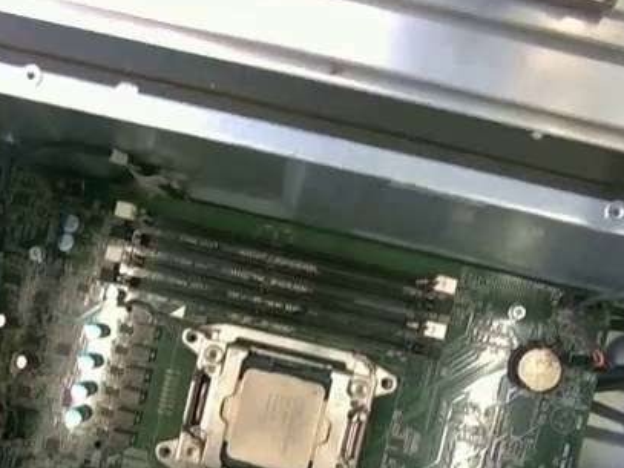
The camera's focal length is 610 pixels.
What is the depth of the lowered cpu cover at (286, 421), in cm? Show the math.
Physical size ≈ 8.4 cm
Edges: (188, 398), (364, 440)
Size in the image = √((364 - 188)² + (440 - 398)²) = 181 px
Distance from the camera = focal length × physical size / size in the image = 610 × 8.4 / 181 = 28.3 cm
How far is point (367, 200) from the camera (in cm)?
20.9
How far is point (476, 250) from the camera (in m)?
0.26
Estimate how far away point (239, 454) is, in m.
0.28
